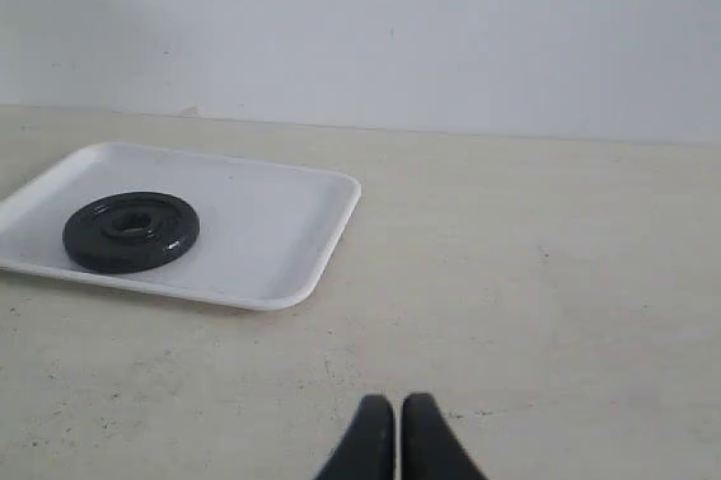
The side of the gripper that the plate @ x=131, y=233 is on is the left.
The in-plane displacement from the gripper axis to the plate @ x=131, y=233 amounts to 0.19 meters to the left and 0.06 meters down.
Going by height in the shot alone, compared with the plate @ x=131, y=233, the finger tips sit lower.
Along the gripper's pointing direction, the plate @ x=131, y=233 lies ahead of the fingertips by 0.32 meters.
